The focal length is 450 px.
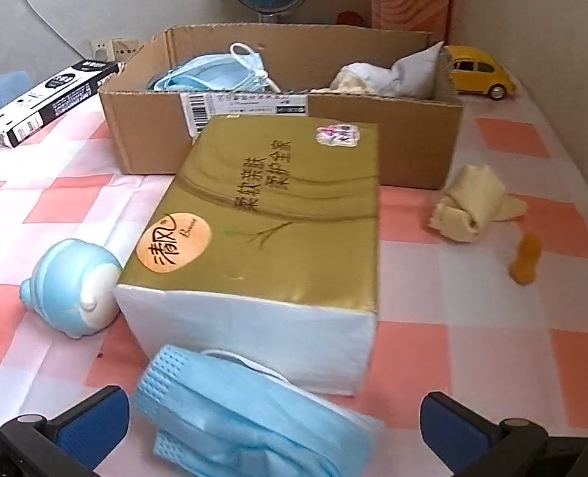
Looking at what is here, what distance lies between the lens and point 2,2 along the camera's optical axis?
113.5 centimetres

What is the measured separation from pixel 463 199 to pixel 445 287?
0.167ft

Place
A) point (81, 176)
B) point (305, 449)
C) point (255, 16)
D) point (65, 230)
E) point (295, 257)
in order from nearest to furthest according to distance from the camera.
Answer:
point (305, 449), point (295, 257), point (65, 230), point (81, 176), point (255, 16)

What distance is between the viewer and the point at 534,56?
41.1 cm

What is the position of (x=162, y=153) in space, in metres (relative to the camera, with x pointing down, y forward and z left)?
(-0.058, 0.294, 0.087)

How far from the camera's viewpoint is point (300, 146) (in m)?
0.22

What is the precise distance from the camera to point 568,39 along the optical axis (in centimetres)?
32.9

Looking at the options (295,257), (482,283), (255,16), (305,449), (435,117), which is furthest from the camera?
(255,16)

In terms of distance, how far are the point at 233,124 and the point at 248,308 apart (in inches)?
4.79

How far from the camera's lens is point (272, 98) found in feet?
0.84

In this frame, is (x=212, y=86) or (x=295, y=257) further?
(x=212, y=86)

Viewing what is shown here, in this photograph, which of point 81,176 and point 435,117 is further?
point 81,176

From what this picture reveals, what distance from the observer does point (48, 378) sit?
191 millimetres

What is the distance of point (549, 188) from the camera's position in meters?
0.29

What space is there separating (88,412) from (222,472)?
7.2 centimetres

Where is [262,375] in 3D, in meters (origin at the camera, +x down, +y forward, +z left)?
(0.051, 0.166, 0.012)

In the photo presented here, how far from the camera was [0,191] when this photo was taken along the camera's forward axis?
32.1 centimetres

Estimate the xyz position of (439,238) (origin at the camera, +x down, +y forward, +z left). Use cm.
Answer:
(-0.1, 25.5, -8.4)

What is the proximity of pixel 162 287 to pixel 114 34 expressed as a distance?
4.512 ft

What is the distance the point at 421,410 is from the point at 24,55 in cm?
165.8

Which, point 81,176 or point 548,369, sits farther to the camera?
point 81,176

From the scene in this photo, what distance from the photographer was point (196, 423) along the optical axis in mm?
147

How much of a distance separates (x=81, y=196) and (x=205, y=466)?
0.743ft
